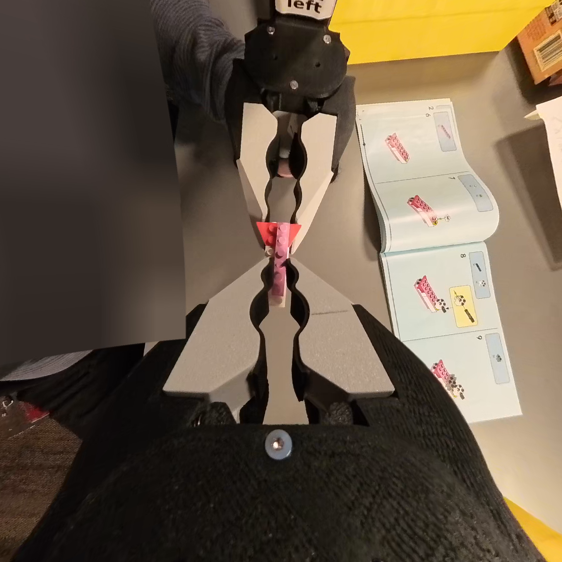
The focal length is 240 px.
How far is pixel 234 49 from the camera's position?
0.724 feet

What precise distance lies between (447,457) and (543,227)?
381 millimetres

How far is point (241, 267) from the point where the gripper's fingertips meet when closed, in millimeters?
124

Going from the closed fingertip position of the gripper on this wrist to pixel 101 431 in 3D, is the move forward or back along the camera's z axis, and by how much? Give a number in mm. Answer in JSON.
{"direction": "back", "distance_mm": 97}

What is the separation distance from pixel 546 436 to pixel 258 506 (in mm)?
387

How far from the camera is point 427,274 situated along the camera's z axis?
0.27 m

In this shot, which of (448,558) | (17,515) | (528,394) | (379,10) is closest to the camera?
(448,558)

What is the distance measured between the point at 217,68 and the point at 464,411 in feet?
1.42

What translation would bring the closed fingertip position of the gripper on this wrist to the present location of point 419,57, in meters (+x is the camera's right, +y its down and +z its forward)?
(0.180, -0.275, 0.152)

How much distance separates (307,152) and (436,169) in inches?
8.32

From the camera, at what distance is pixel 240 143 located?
6.45 inches

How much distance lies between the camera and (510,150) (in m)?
0.30

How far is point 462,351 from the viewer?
0.868 feet

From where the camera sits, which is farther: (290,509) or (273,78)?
(273,78)

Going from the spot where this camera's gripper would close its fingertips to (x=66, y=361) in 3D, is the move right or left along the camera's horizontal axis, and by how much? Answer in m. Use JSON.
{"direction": "left", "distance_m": 0.268}

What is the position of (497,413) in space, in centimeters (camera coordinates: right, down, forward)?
(23.7, 14.5, 25.7)

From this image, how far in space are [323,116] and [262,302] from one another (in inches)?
5.79

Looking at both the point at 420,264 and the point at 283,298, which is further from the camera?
the point at 420,264

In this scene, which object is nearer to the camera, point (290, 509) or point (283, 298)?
point (290, 509)

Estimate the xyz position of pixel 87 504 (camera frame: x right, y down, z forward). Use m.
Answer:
(-0.035, 0.041, 0.043)

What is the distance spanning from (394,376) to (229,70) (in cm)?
28.7

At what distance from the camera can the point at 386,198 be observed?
268 mm

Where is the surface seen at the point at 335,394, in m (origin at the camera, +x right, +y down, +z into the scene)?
(0.015, 0.031, 0.065)

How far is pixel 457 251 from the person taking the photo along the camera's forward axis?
10.86 inches

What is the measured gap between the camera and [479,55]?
1.020 feet

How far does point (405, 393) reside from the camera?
64 mm

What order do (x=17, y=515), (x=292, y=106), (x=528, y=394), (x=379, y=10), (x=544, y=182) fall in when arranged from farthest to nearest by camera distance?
(x=17, y=515)
(x=544, y=182)
(x=528, y=394)
(x=379, y=10)
(x=292, y=106)
